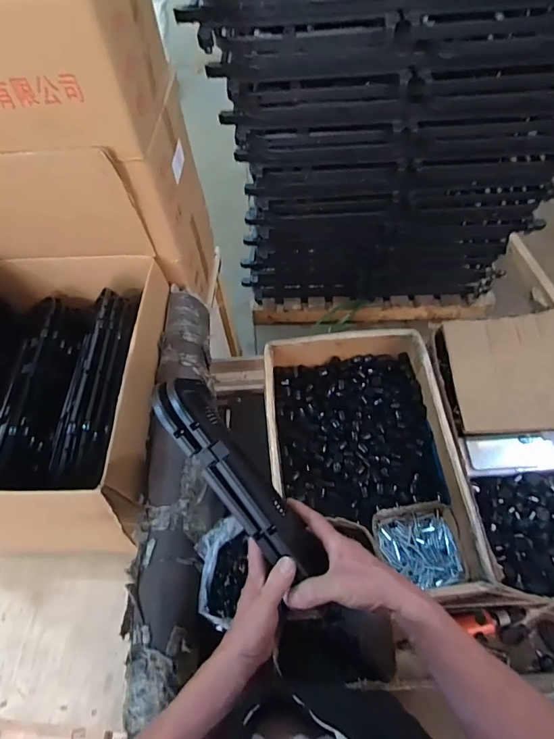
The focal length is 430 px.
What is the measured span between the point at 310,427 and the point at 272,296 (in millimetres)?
1239

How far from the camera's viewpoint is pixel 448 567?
79.2cm

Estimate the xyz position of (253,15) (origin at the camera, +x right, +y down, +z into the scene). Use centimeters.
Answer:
(-5.8, -87.7, 107.0)

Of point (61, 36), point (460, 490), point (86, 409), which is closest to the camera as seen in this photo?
point (61, 36)

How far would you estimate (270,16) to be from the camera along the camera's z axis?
3.510 ft

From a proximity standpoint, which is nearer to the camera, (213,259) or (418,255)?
(213,259)

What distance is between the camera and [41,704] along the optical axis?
0.799 meters

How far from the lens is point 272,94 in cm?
120.9

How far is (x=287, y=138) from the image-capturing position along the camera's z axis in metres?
1.309

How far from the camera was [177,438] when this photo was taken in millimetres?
549

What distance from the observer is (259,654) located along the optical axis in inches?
20.08

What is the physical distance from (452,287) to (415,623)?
5.665 feet

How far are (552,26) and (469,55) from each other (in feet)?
0.678

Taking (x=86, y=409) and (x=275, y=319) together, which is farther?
(x=275, y=319)

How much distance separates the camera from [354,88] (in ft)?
3.856

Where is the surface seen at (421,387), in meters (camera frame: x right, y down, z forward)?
(0.312, 0.039, 0.929)

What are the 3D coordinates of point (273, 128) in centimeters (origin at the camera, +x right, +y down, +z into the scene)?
(-1.1, -72.1, 129.1)

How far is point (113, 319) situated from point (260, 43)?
81.7 cm

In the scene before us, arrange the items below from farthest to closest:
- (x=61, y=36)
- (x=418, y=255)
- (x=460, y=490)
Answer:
1. (x=418, y=255)
2. (x=460, y=490)
3. (x=61, y=36)

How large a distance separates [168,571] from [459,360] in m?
0.721

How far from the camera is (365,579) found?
1.605 ft

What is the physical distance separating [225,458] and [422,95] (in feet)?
3.782

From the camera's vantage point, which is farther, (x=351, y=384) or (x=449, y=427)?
(x=351, y=384)
